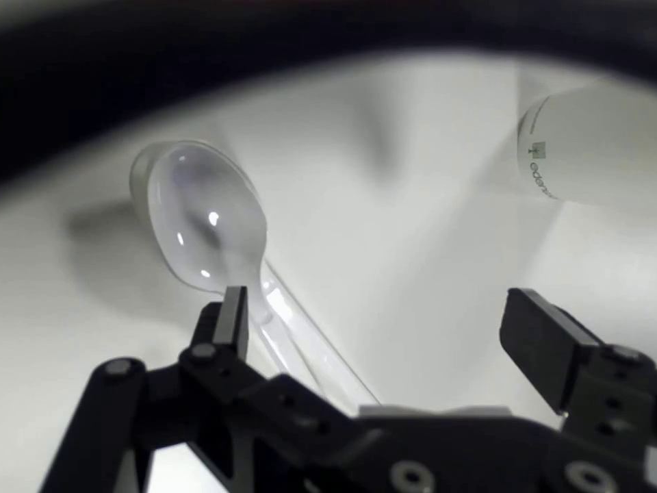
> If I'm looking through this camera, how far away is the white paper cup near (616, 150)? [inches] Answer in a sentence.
The distance from the camera to the white paper cup near (616, 150) is 8.1 inches.
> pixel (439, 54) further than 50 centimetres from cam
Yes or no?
no
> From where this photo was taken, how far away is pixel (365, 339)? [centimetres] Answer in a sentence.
From the viewpoint of this photo, pixel (365, 339) is 20.9 centimetres away.
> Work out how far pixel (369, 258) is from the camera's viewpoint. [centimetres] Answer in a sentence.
From the viewpoint of this photo, pixel (369, 258) is 20.5 centimetres away.
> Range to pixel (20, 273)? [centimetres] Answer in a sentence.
The distance from the camera to pixel (20, 273) is 13.8 centimetres.
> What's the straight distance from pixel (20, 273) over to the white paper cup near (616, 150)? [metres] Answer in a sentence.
The Euclidean distance from pixel (20, 273) to the white paper cup near (616, 150) measures 0.229 metres.
